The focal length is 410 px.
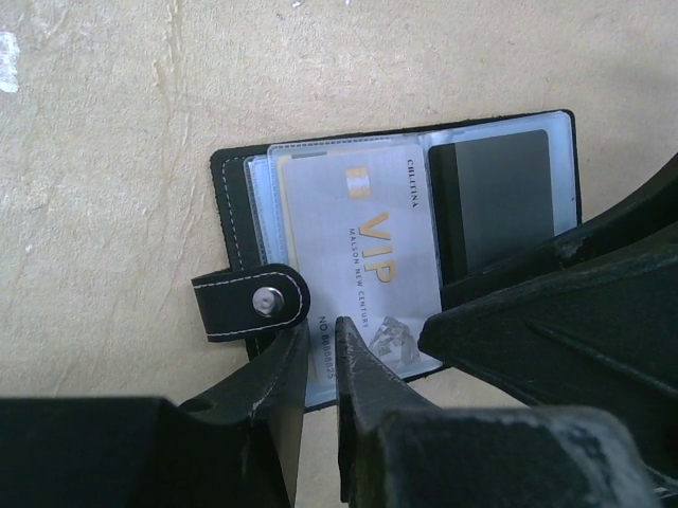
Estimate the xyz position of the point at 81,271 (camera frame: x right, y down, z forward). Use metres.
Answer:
(-0.087, 0.005, 0.136)

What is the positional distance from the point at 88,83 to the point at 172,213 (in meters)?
0.05

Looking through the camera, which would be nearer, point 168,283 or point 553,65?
point 168,283

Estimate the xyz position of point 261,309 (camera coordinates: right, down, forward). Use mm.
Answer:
(-26, 16, 128)

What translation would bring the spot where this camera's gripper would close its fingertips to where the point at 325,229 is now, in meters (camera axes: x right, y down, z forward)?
(0.001, -0.035, 0.001)

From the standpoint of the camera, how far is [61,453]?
0.101 feet

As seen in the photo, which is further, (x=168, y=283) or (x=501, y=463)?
(x=168, y=283)

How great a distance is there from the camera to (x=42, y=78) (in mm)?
127

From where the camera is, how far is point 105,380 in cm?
14.1

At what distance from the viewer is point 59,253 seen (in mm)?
133

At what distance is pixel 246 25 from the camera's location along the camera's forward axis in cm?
14.4

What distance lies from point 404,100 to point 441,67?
0.02 m

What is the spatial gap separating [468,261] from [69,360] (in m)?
0.15

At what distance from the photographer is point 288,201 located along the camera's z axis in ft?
0.47

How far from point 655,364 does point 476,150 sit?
9.8 centimetres

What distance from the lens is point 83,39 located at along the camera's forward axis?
0.424 ft

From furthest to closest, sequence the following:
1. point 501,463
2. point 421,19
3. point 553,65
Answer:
point 553,65, point 421,19, point 501,463

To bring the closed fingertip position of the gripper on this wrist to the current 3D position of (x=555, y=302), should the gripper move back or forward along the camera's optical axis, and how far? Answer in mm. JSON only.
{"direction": "back", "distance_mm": 32}

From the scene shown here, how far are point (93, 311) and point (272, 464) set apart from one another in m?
0.10

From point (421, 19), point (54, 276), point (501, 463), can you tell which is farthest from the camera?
point (421, 19)

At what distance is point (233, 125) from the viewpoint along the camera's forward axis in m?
0.15

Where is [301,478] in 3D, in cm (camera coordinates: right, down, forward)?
(-1.8, 9.1, 16.8)

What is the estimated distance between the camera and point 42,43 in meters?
0.13

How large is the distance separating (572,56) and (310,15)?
125 millimetres

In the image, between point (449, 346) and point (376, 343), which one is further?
point (376, 343)

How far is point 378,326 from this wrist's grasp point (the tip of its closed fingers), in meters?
0.02

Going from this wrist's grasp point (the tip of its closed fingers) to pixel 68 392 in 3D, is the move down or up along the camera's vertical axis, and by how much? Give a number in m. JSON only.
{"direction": "down", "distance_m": 0.021}
